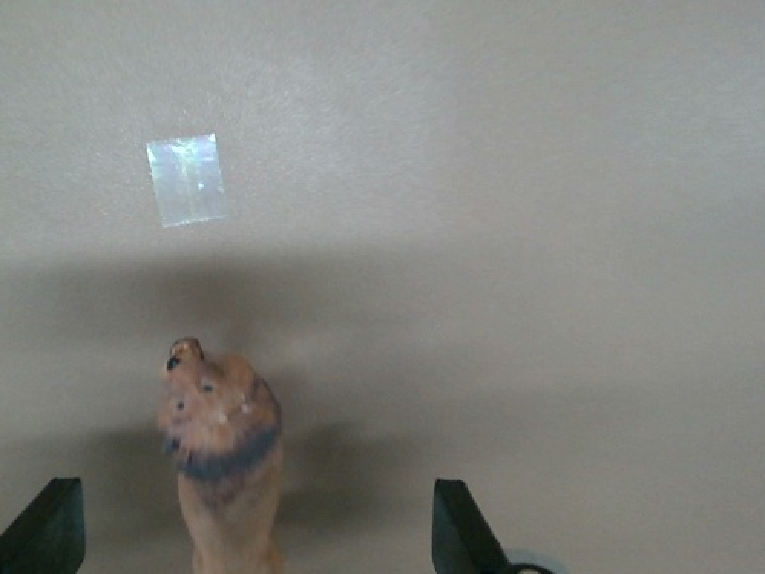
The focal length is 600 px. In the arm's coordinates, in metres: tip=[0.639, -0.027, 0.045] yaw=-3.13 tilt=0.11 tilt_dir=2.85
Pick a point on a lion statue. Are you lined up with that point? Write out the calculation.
Lion statue: pixel (226, 485)
Spot straight below the gripper: (260, 494)
Error right in the image ~ -0.010 m
Error up in the image ~ 0.007 m
Image right, in the arm's axes = (cos(yaw), sin(yaw)) = (cos(-3.13), sin(-3.13)) = (-1.000, -0.012)
Image up, in the arm's axes = (-sin(yaw), cos(yaw)) = (0.012, -1.000)
Move = error right * image right + error up * image up = -0.010 * (-1.000, -0.012) + 0.007 * (0.012, -1.000) = (0.010, -0.007) m
Goal = tip + move = (0.639, -0.027) + (0.010, -0.007) = (0.649, -0.034) m
Length of the move = sqrt(0.010**2 + (-0.007)**2) = 0.012 m
Lined up (within 0.02 m)? 0.012 < 0.02, so yes
